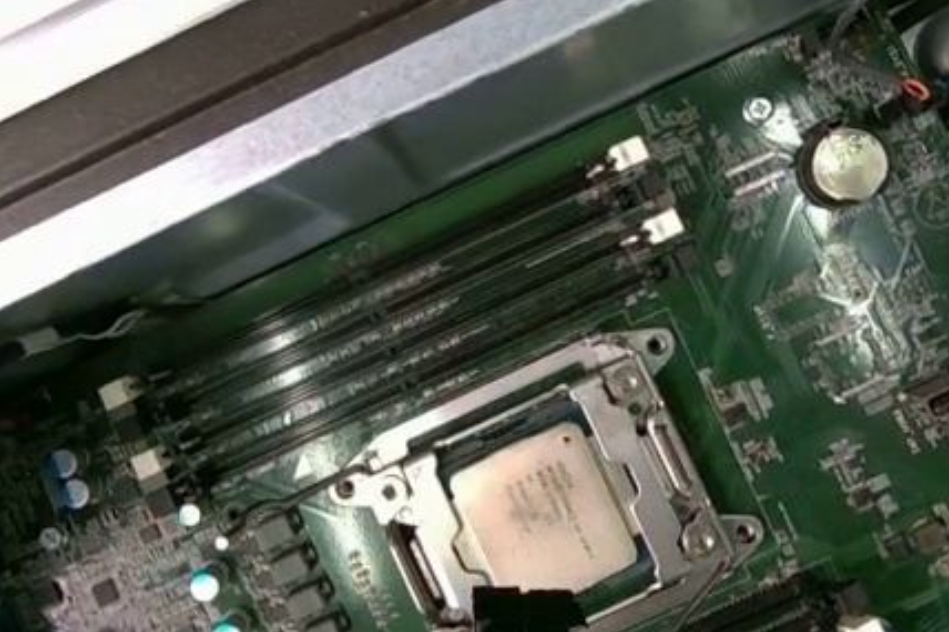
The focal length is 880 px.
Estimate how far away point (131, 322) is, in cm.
23.0
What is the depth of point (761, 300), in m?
0.238
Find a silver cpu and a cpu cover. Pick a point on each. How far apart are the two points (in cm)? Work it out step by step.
Silver cpu: at (542, 502), depth: about 23.2 cm
Cpu cover: at (652, 431), depth: about 23.2 cm
Gap in the image plane: about 3.5 cm
Depth gap = 23.2 - 23.2 = 0.0 cm
Distance = sqrt(gap in the image plane^2 + depth gap^2) = sqrt(3.5^2 + 0.0^2) = 3.5 cm
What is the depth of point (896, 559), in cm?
23.3
